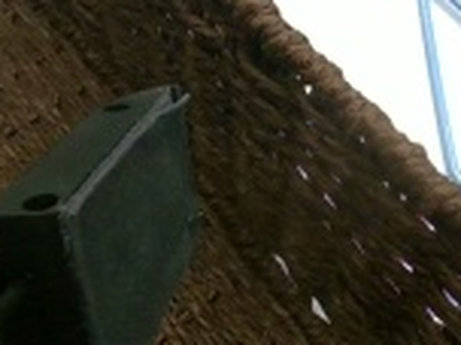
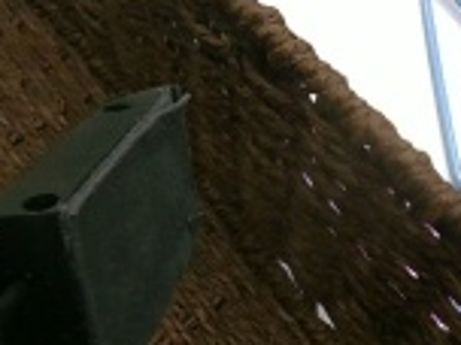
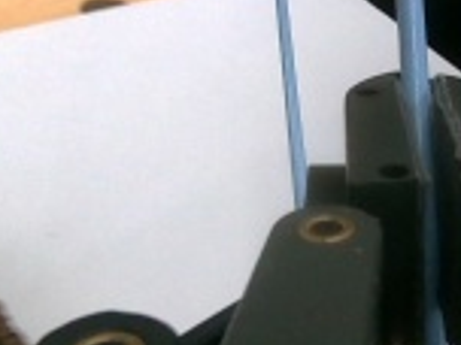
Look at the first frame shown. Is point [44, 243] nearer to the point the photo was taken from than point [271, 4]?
yes
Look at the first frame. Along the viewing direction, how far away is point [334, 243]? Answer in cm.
18
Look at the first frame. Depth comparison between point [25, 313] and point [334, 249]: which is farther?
point [334, 249]
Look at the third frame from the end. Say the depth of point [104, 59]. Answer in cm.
27
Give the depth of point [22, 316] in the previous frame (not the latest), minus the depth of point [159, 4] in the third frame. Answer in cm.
-49
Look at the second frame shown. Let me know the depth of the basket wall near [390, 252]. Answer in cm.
16
